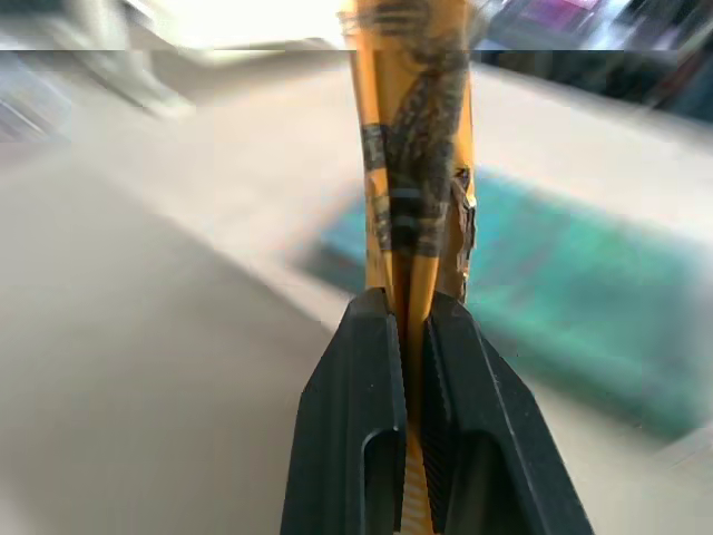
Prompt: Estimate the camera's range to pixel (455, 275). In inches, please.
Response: 3.6 inches

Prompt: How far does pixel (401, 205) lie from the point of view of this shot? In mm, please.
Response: 72 millimetres

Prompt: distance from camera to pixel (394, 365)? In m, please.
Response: 0.065 metres

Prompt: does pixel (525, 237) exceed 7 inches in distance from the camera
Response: yes

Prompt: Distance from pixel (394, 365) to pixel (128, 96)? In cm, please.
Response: 50.2 centimetres

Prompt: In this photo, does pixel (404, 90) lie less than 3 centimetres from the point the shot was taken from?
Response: no

